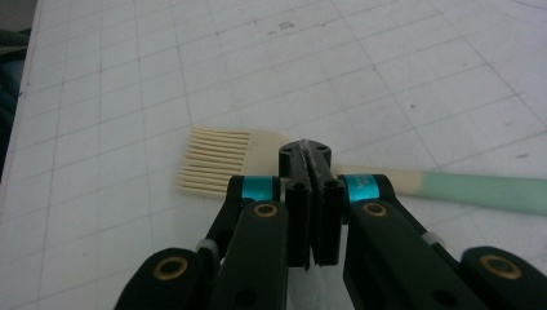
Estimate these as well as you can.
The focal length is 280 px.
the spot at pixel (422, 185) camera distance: 10.7 cm
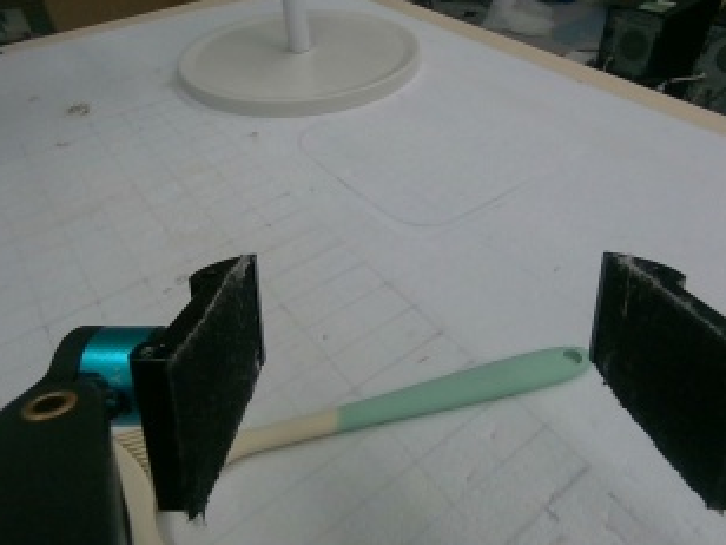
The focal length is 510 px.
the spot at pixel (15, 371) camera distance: 22.2 cm
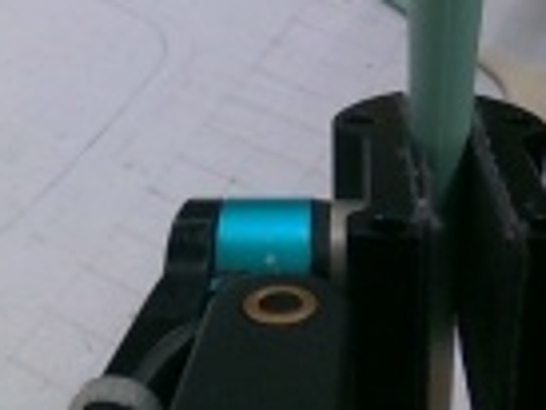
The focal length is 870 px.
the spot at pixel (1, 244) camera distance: 30.4 cm
